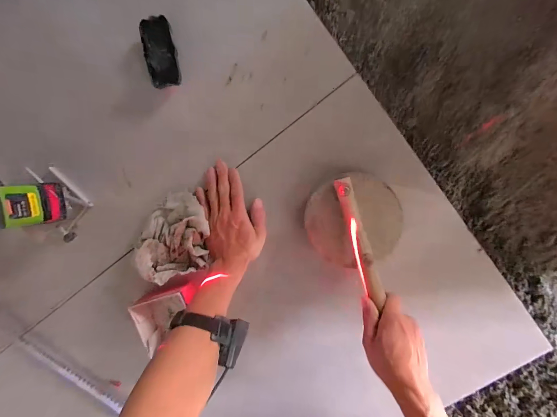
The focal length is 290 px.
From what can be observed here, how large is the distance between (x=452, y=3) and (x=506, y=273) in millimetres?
484

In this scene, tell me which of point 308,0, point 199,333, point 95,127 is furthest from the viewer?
point 95,127

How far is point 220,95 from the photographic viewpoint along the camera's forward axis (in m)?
0.507

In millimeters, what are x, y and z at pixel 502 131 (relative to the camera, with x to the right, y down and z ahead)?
(388, -133, 493)

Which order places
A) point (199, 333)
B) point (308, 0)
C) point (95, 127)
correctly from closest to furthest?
point (199, 333) < point (308, 0) < point (95, 127)

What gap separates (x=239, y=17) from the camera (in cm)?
48.2

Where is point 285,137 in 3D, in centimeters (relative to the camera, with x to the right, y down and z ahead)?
(1.3, -12.2, 49.0)

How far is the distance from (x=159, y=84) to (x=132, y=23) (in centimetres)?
13.6

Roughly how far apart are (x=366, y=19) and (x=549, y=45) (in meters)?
0.311

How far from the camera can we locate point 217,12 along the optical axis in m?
0.481

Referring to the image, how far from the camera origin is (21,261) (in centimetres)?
60.7

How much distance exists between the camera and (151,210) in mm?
528

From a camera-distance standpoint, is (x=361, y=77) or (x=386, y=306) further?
(x=361, y=77)

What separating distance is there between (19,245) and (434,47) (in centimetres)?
89.0

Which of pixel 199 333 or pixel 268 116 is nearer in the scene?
pixel 199 333

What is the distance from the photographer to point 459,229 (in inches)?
19.47

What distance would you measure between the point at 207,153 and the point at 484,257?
0.523m

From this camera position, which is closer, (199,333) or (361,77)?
(199,333)

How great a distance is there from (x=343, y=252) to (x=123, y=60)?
0.518m

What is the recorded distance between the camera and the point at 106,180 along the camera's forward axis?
540 millimetres

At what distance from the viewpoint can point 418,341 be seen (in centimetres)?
39.9

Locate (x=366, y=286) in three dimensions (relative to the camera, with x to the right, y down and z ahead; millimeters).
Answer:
(135, 121, 441)

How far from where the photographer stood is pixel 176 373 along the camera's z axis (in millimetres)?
333
